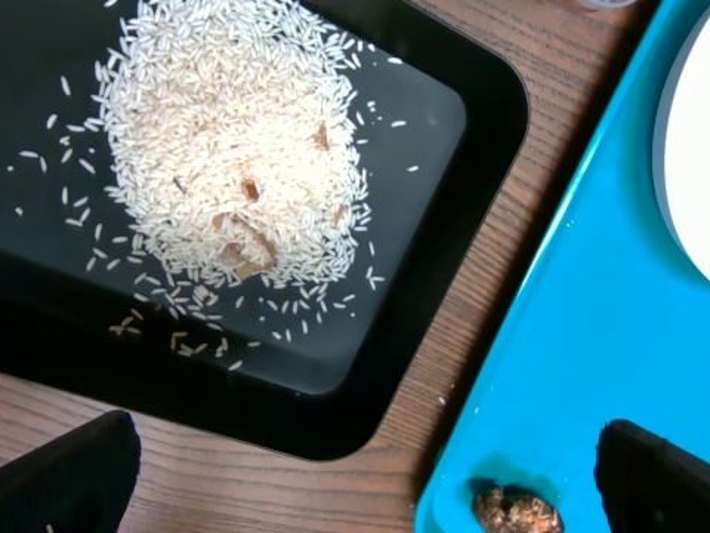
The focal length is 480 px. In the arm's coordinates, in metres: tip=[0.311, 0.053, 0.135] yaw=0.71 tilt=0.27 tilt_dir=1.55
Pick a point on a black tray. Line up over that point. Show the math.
Black tray: pixel (8, 310)
Where the gripper would land: (314, 265)
Offset right in the image: about -0.134 m
Offset up in the image: about -0.016 m
Image right, in the arm's axes = (cos(yaw), sin(yaw)) = (cos(0.71), sin(0.71)) = (0.758, 0.652)
Image up, in the arm's axes = (-sin(yaw), cos(yaw)) = (-0.652, 0.758)
Move = offset right * image right + offset up * image up = -0.134 * (0.758, 0.652) + (-0.016) * (-0.652, 0.758) = (-0.091, -0.099) m
Target = tip + move = (0.311, 0.053) + (-0.091, -0.099) = (0.220, -0.046) m
Distance to move = sqrt((-0.091)^2 + (-0.099)^2) = 0.134 m
Lined up before moving (within 0.02 m)? 0.134 >= 0.02, so no
